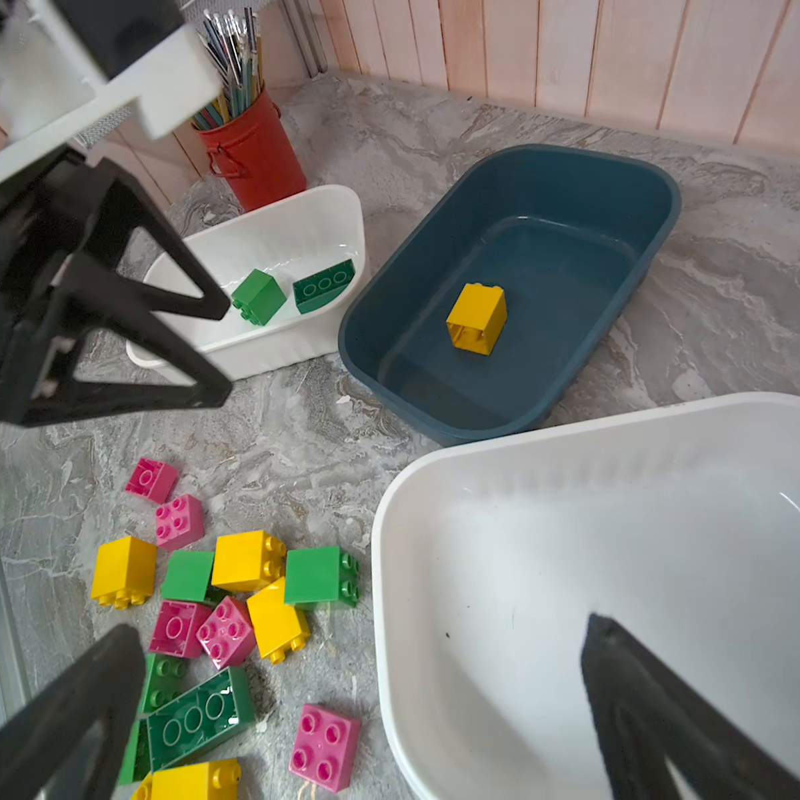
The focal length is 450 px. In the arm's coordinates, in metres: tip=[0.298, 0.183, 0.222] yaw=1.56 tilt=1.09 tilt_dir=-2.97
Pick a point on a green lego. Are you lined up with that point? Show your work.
Green lego: pixel (322, 571)
Where the gripper would land if lowered straight down: (470, 690)
Error right in the image: about -0.083 m
Error up in the image: about 0.063 m
Image right, in the arm's axes = (cos(yaw), sin(yaw)) = (cos(1.56), sin(1.56)) = (0.011, 1.000)
Image up, in the arm's axes = (-sin(yaw), cos(yaw)) = (-1.000, 0.011)
Move = error right * image right + error up * image up = -0.083 * (0.011, 1.000) + 0.063 * (-1.000, 0.011) = (-0.064, -0.082) m
New position = tip + move = (0.298, 0.183) + (-0.064, -0.082) = (0.234, 0.101) m
Distance to move = sqrt((-0.064)^2 + (-0.082)^2) = 0.104 m
Lined up (within 0.02 m)? 0.104 >= 0.02, so no
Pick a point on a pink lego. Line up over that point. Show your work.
Pink lego: pixel (322, 762)
Where the gripper would land if lowered straight down: (470, 690)
Error right in the image: about -0.083 m
Error up in the image: about -0.031 m
Image right, in the arm's axes = (cos(yaw), sin(yaw)) = (cos(1.56), sin(1.56)) = (0.011, 1.000)
Image up, in the arm's axes = (-sin(yaw), cos(yaw)) = (-1.000, 0.011)
Move = error right * image right + error up * image up = -0.083 * (0.011, 1.000) + (-0.031) * (-1.000, 0.011) = (0.030, -0.083) m
New position = tip + move = (0.298, 0.183) + (0.030, -0.083) = (0.328, 0.100) m
Distance to move = sqrt(0.030^2 + (-0.083)^2) = 0.088 m
Lined up already (within 0.02 m)? 0.088 >= 0.02, so no
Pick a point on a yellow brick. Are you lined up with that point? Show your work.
Yellow brick: pixel (251, 554)
Where the gripper would land if lowered straight down: (470, 690)
Error right in the image: about -0.138 m
Error up in the image: about 0.079 m
Image right, in the arm's axes = (cos(yaw), sin(yaw)) = (cos(1.56), sin(1.56)) = (0.011, 1.000)
Image up, in the arm's axes = (-sin(yaw), cos(yaw)) = (-1.000, 0.011)
Move = error right * image right + error up * image up = -0.138 * (0.011, 1.000) + 0.079 * (-1.000, 0.011) = (-0.081, -0.137) m
New position = tip + move = (0.298, 0.183) + (-0.081, -0.137) = (0.217, 0.046) m
Distance to move = sqrt((-0.081)^2 + (-0.137)^2) = 0.159 m
Lined up (within 0.02 m)? 0.159 >= 0.02, so no
